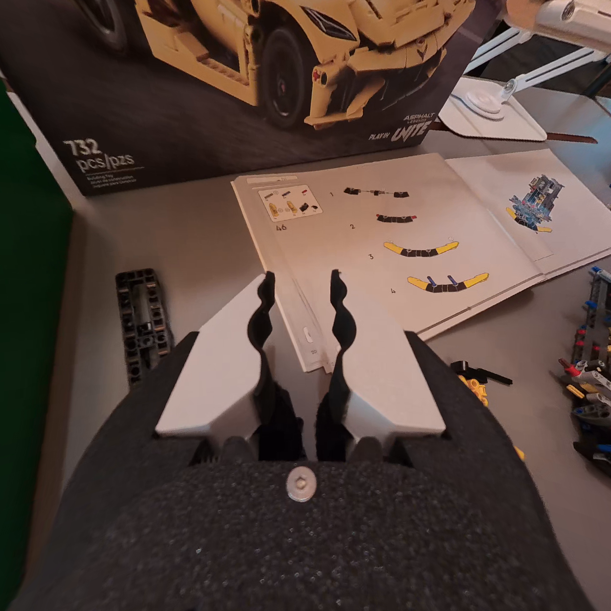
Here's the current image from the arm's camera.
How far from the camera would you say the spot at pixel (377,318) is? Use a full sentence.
From where the picture was taken, the spot at pixel (377,318) is about 101 mm away.
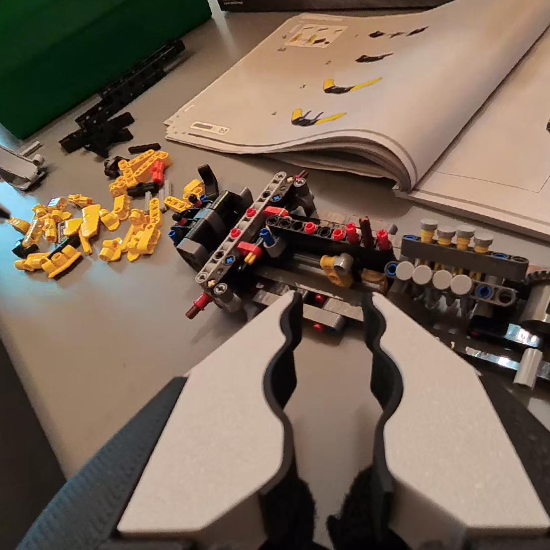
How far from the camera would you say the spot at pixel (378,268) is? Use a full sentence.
From where the picture was taken, the spot at pixel (378,268) is about 193 mm away.
